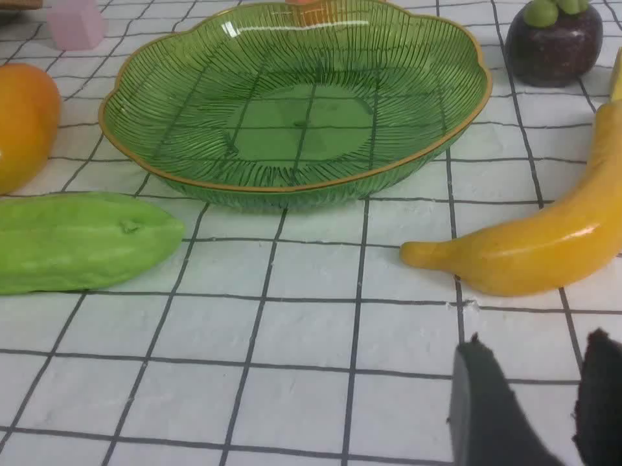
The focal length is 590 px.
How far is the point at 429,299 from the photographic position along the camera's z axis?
0.29 m

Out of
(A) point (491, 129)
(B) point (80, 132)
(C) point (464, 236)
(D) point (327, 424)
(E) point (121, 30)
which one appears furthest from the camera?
(E) point (121, 30)

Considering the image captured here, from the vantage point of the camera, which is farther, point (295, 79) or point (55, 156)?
point (295, 79)

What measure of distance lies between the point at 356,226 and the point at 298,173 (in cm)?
6.5

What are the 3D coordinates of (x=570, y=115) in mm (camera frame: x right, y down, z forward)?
(172, -78, 394)

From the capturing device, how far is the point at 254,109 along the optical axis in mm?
439

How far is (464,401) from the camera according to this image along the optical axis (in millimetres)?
90

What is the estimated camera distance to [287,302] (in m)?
0.29

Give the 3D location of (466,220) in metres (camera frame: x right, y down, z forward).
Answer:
(0.086, -0.007, 0.326)

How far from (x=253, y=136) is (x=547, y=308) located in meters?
0.23

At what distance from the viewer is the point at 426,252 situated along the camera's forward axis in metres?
0.29

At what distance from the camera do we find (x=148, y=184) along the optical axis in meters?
0.38

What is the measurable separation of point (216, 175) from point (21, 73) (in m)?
0.15

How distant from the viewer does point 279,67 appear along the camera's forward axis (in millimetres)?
475

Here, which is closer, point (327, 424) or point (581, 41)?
point (327, 424)

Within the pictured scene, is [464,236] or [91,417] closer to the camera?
[91,417]

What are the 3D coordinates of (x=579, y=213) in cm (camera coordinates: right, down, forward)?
(12.4, -0.9, 27.3)

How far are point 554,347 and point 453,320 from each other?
0.147ft

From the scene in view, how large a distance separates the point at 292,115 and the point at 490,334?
0.23 metres

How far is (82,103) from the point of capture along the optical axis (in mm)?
469

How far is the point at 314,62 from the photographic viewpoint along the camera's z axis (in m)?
0.47

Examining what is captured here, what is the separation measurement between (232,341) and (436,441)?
10.3cm

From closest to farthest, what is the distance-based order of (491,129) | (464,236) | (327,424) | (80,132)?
(327,424)
(464,236)
(491,129)
(80,132)
